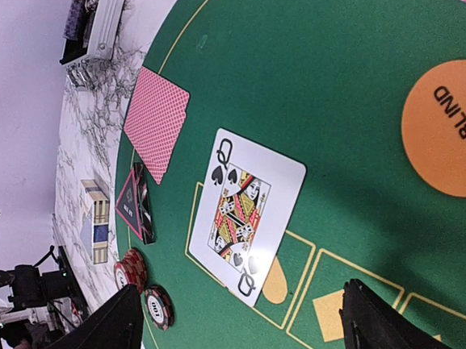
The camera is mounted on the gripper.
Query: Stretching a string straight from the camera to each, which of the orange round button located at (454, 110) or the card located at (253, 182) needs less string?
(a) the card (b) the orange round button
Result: (b)
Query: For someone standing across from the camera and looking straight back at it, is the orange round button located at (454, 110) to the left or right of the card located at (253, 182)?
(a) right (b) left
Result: (b)
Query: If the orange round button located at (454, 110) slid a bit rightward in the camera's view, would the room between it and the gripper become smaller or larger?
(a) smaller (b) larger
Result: (b)
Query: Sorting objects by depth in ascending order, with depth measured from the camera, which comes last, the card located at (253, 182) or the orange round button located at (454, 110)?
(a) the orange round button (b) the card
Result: (b)
